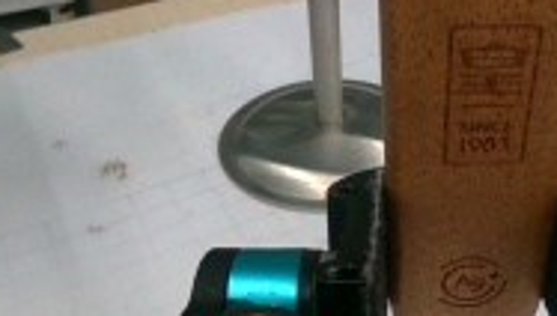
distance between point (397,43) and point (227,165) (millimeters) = 356
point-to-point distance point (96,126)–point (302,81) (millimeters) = 148
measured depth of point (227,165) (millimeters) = 431
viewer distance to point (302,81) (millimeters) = 502
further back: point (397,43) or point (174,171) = point (174,171)
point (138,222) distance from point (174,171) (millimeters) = 49
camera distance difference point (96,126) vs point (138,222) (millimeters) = 84
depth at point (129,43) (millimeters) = 580
